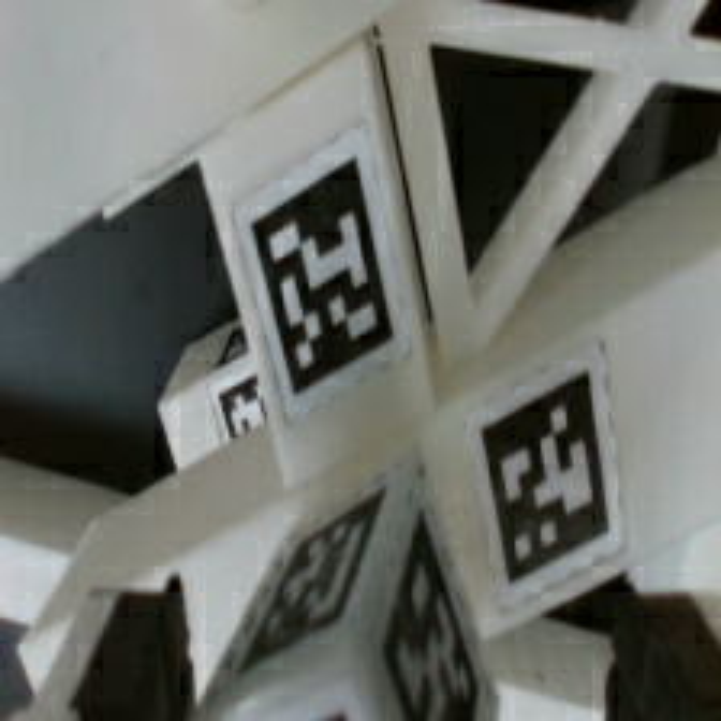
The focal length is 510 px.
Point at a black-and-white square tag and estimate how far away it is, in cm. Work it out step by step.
Location: (317, 239)
Edge pixels: (255, 291), (389, 257)
Size in the image = sqrt((389 - 255)**2 + (291 - 257)**2) = 138 px
True size ~ 2.5 cm
Distance from the camera = focal length * true size / size in the image = 510 * 2.5 / 138 = 9.2 cm
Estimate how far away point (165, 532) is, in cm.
11.0
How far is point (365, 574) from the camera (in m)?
0.069
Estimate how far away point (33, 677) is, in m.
0.102
